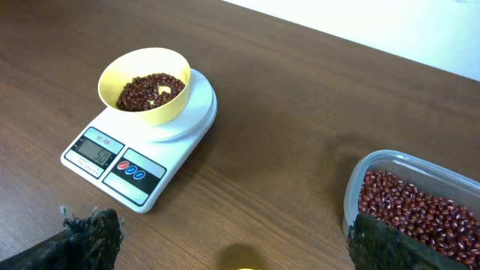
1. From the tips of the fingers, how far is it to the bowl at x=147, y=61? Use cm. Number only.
32.8
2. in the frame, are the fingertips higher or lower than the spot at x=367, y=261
higher
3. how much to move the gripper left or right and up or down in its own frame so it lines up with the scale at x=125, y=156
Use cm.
left by 15.2; down by 9.0
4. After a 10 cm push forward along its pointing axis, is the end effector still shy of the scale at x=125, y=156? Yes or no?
yes
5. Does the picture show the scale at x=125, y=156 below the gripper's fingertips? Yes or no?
no
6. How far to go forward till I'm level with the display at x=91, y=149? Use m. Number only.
0.221
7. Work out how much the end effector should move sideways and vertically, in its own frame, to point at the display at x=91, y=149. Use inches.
left by 8.0; down by 3.4
